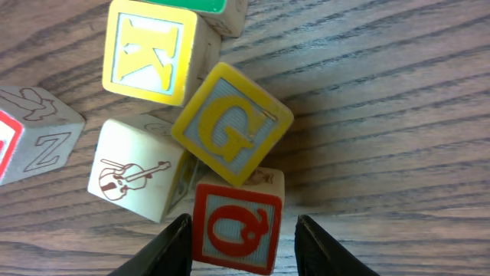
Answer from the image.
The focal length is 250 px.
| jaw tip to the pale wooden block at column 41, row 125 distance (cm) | 8.9 |
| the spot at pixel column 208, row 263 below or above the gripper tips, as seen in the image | below |
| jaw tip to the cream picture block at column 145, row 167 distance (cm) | 4.2 |
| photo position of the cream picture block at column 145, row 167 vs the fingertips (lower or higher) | higher |
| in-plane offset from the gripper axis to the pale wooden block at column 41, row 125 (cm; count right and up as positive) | [-8.0, 3.4] |
